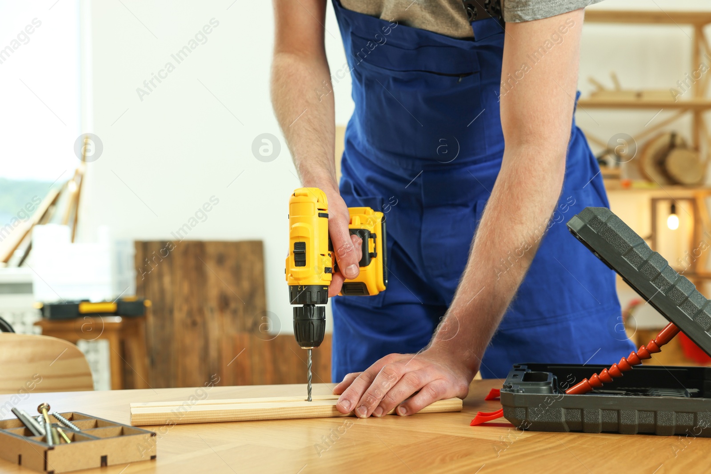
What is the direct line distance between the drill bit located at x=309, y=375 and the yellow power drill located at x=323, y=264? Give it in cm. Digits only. 12.3
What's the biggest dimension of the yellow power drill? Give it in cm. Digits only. 20.9
